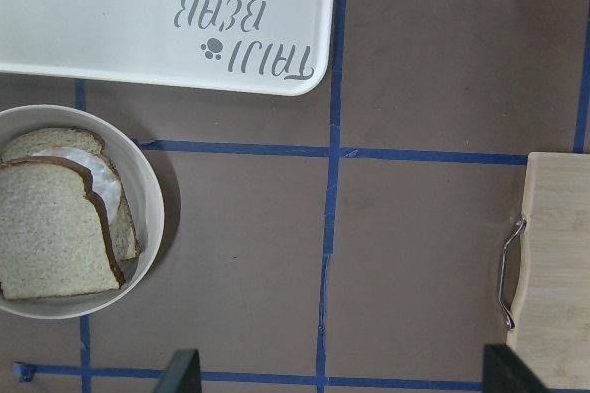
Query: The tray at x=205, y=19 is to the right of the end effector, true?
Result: no
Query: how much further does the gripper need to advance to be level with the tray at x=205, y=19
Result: 29.0 cm
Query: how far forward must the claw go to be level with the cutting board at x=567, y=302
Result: 28.9 cm
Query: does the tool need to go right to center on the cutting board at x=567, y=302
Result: yes
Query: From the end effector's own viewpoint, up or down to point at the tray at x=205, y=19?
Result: up
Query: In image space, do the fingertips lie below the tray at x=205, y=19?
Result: yes
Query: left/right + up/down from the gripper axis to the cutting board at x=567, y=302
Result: right 24.6 cm, down 8.5 cm
